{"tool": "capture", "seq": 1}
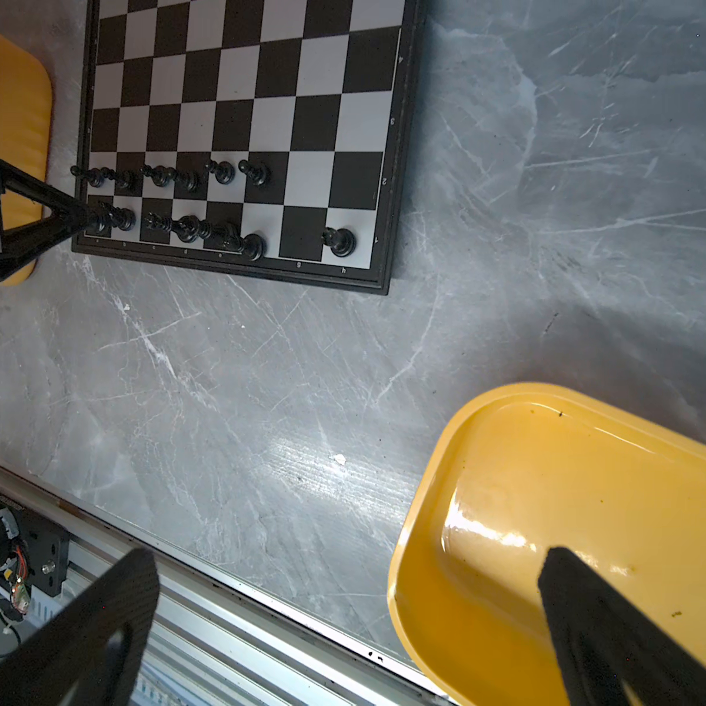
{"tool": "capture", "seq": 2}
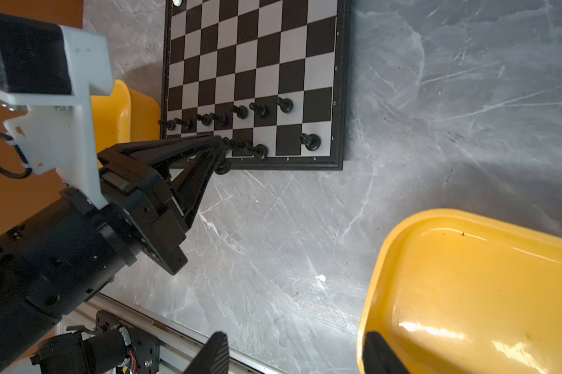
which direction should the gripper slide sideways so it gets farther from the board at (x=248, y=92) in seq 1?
right
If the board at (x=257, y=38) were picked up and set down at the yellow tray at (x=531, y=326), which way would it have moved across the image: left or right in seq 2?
right
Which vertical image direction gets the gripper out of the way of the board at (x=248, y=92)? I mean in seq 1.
down
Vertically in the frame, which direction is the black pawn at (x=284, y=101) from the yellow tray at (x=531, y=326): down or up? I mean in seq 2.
up
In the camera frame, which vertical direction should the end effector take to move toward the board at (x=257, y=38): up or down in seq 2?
up
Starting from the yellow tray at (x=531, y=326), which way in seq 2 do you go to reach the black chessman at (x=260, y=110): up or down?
up
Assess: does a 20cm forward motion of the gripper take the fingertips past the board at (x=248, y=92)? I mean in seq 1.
Nope.
